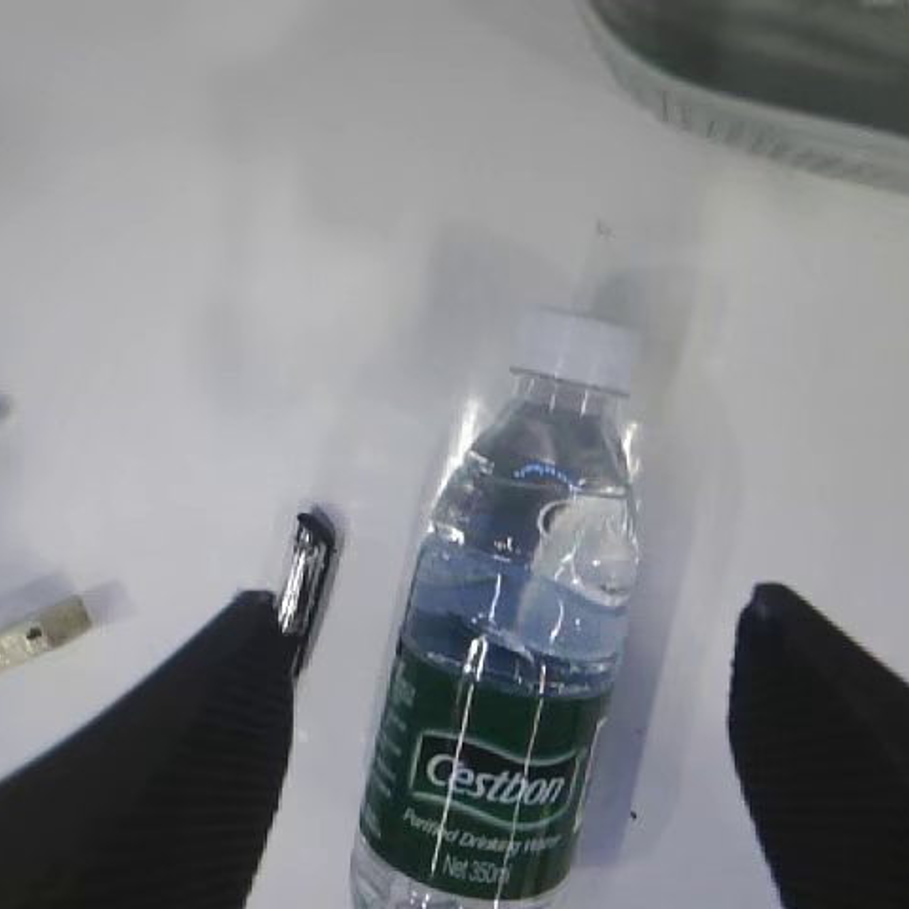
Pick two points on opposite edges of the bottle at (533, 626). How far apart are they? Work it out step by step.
True size ≈ 5.7 cm
Opposite edges: (407, 598), (621, 646)
Size in pixels = √((621 - 407)² + (646 - 598)²) = 219 px
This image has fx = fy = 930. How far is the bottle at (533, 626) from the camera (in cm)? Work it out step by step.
Depth = focal length · true size / size in pixels = 930 · 5.7 / 219 = 24.2 cm
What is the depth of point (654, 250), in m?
0.27
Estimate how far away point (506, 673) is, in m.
0.22
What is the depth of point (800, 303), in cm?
26.3
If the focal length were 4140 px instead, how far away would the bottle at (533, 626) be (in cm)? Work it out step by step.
Depth = focal length · true size / size in pixels = 4140 · 5.7 / 219 = 107.8 cm
